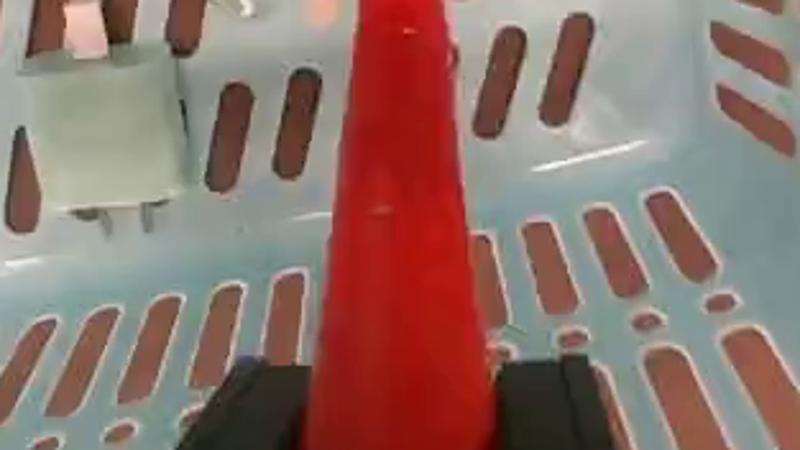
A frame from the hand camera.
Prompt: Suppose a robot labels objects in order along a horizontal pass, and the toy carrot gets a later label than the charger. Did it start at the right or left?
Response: Left

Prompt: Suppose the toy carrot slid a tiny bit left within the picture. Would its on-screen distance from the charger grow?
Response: No

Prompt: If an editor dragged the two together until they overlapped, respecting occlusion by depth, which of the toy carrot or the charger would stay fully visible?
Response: The toy carrot

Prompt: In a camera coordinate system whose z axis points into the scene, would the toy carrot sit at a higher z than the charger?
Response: No

